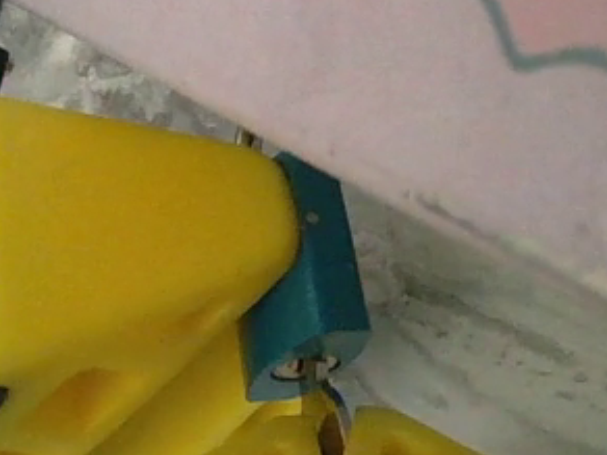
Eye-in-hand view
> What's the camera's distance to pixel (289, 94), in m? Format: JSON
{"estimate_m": 0.056}
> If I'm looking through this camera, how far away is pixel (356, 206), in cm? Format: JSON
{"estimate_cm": 17.0}
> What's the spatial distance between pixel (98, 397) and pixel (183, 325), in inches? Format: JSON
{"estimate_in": 0.5}
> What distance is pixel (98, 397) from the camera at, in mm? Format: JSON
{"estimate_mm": 94}
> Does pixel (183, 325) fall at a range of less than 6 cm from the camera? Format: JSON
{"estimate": false}
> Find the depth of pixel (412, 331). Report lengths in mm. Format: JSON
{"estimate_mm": 155}
